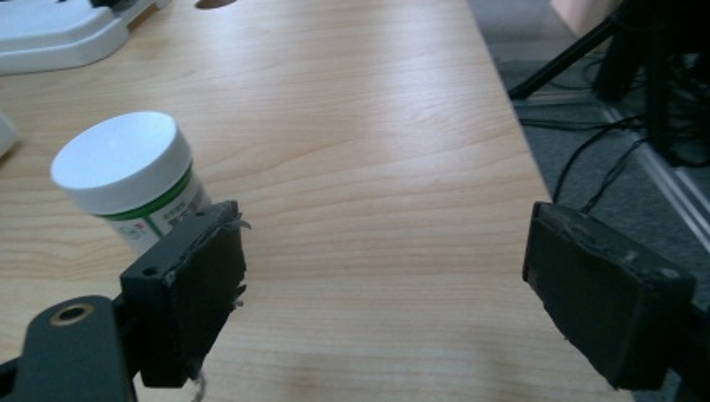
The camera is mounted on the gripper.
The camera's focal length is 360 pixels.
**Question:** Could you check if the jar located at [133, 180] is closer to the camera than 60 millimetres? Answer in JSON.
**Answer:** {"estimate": false}

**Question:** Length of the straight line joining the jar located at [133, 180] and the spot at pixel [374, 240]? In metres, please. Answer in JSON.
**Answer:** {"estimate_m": 0.089}

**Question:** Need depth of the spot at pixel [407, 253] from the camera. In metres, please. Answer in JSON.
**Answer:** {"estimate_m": 0.144}

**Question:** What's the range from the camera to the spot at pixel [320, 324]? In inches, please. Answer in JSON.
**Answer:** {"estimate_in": 5.1}

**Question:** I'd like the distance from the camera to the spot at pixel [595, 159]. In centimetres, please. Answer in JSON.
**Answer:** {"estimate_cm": 94.4}

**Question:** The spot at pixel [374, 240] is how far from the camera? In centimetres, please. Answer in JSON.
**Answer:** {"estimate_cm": 15.1}

